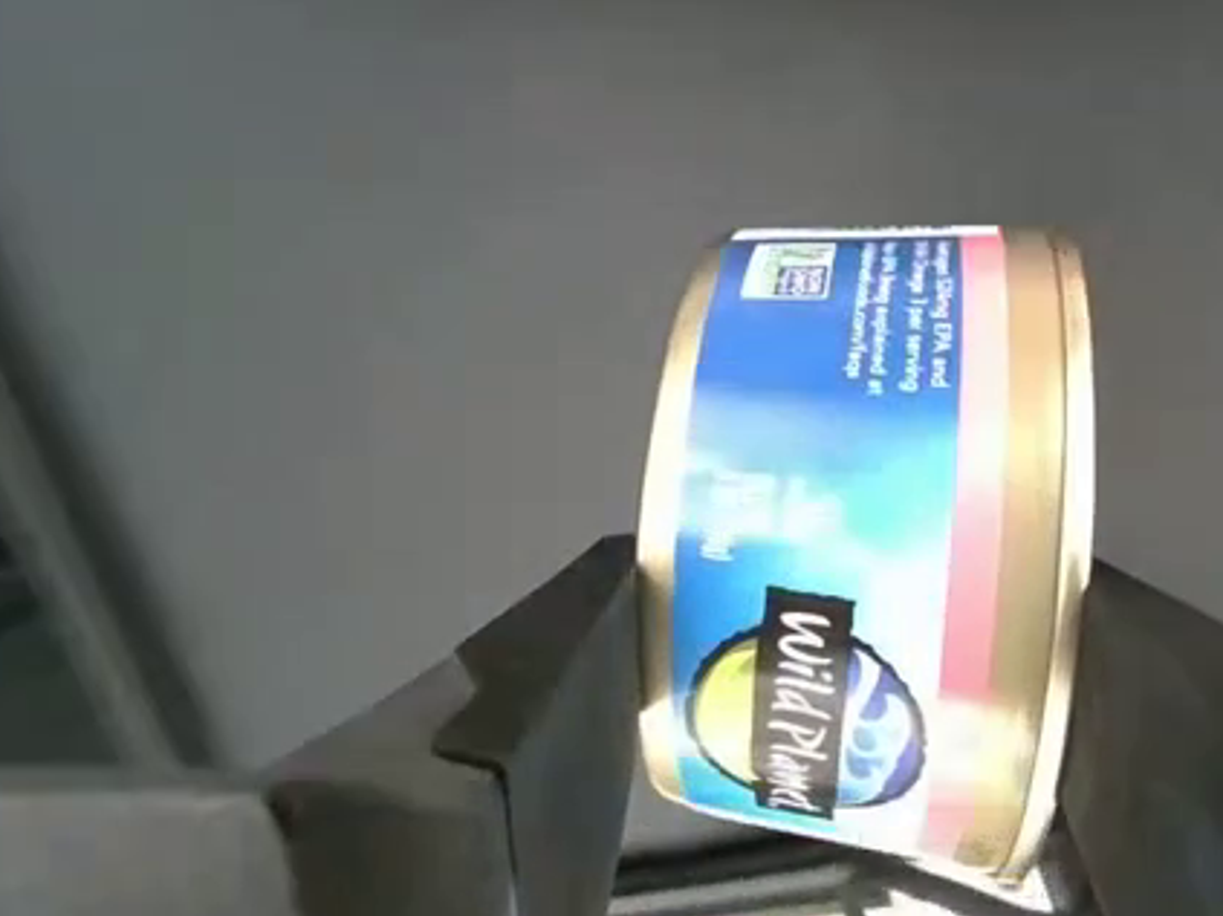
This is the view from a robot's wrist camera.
Along its longest axis, the blue-labelled tin measures 7 centimetres.
Along the camera's viewing axis, the blue-labelled tin is 9 centimetres out.
The span of the blue-labelled tin from edge to edge is 4 centimetres.
